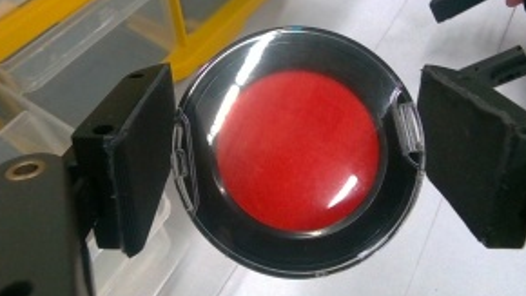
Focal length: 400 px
For a 11 centimeters opening, is the small round container narrow enough? Answer: yes
